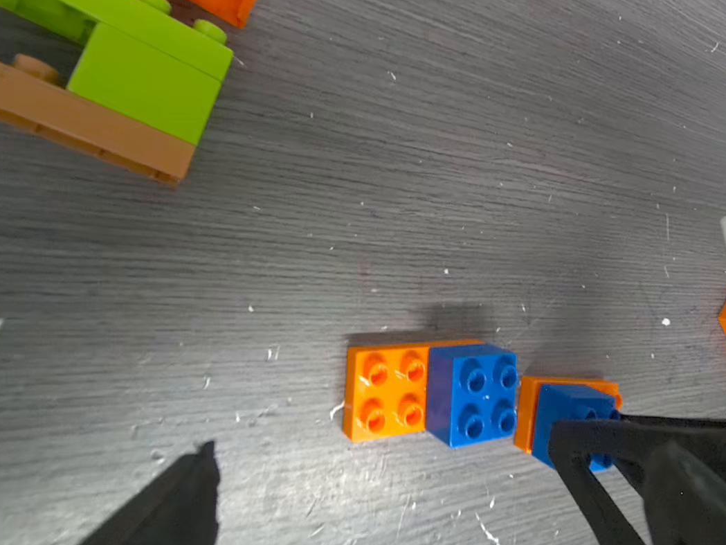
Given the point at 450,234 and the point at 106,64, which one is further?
the point at 450,234

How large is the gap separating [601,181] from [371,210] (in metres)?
0.146

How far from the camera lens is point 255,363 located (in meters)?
0.177

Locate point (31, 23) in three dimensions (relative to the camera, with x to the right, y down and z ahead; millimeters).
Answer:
(-97, -70, 144)

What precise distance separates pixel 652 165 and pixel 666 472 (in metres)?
0.242

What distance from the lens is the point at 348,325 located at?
191 mm

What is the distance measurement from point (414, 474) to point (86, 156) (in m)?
0.166

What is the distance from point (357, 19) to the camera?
18.4cm

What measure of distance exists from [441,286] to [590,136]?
0.126 meters

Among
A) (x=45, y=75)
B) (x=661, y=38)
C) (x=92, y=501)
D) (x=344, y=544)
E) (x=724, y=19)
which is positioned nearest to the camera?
(x=45, y=75)

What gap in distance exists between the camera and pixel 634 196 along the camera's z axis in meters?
0.261

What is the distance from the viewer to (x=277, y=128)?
0.175 m

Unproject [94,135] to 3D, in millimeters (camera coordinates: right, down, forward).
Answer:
(-68, -34, 125)

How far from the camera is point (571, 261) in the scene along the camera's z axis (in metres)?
0.240

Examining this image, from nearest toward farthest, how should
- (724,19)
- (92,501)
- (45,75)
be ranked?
(45,75)
(92,501)
(724,19)

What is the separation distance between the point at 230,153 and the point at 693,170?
11.68 inches

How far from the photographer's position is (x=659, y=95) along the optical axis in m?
0.268

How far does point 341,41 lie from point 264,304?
0.333 feet

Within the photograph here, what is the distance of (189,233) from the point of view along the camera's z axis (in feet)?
0.543

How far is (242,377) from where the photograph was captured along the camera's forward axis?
0.176m

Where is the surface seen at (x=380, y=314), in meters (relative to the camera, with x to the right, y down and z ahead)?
(0.009, 0.015, 0.196)

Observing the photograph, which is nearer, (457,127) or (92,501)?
(92,501)

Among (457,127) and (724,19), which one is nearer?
(457,127)
